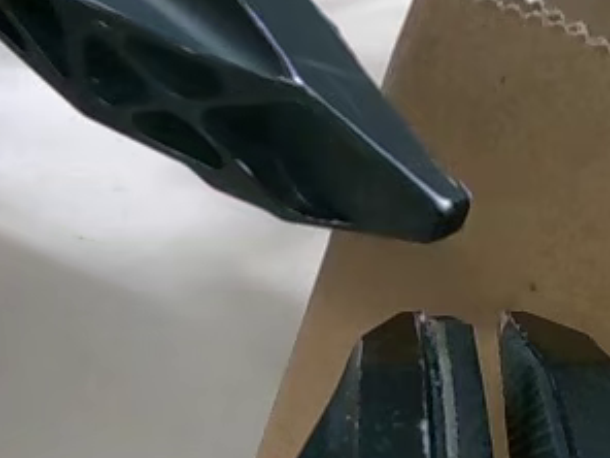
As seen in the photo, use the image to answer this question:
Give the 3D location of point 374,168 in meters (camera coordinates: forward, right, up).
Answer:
(0.088, 0.008, 0.006)

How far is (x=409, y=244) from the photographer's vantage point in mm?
97

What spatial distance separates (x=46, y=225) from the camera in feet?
0.711

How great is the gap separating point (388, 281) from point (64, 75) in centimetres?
4.6

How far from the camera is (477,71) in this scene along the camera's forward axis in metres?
0.085

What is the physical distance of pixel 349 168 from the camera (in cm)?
8.9

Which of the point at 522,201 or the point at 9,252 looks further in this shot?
the point at 9,252

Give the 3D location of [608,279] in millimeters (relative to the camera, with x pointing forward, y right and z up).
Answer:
(87, 34, -6)

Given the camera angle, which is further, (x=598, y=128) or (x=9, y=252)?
(x=9, y=252)

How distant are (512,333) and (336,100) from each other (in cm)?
3.1

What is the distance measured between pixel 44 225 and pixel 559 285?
0.158 metres

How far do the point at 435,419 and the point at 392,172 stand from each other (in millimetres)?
29

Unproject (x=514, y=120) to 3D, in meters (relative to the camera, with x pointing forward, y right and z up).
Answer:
(0.086, 0.023, 0.012)

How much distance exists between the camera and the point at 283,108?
8.7cm

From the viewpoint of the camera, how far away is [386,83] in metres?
0.090

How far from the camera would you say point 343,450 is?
0.068 meters

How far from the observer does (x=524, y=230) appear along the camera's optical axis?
0.296 ft

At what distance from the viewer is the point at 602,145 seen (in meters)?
0.082

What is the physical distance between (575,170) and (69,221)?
160 mm
